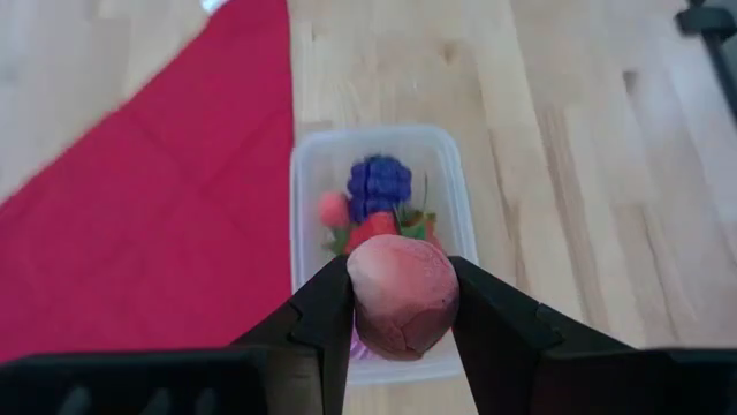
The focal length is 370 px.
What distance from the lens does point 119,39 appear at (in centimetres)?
35.4

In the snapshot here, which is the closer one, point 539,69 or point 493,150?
point 493,150

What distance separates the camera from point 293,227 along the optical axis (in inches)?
10.39

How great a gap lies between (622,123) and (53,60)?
1.755 feet

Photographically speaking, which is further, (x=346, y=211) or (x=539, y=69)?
(x=539, y=69)

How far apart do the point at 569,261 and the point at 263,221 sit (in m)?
0.254

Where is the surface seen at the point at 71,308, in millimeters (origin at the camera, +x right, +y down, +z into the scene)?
(-229, 74, 281)

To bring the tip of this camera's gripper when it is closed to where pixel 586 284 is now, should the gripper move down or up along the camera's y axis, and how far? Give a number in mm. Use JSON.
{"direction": "down", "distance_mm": 40}

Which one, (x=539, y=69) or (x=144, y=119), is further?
(x=539, y=69)

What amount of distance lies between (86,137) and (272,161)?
165 millimetres

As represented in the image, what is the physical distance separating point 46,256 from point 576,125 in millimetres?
464

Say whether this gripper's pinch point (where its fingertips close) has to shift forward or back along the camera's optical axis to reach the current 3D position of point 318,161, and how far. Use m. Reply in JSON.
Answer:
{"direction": "forward", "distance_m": 0.170}

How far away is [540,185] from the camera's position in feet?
1.065

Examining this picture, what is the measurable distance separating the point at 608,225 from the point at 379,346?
30.2cm

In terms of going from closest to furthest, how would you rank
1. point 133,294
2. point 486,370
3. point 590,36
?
1. point 486,370
2. point 133,294
3. point 590,36

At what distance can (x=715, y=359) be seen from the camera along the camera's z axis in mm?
34

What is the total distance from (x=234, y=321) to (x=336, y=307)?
23.9 centimetres

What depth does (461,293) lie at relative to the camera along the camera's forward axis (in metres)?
0.090

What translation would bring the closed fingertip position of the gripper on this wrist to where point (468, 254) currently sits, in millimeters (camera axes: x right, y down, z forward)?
(56, 10, 145)

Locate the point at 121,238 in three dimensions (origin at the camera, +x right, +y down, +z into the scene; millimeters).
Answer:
(-202, 22, 298)

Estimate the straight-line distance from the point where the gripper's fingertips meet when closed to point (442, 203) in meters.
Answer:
0.187

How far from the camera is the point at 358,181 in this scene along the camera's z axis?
27.7cm

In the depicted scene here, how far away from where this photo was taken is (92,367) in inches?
1.36

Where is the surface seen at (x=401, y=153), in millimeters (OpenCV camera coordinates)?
(23, -43, 284)

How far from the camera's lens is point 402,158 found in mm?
287

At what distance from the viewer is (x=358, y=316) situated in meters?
0.091

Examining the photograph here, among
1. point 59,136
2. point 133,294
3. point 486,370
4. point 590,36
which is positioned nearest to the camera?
point 486,370
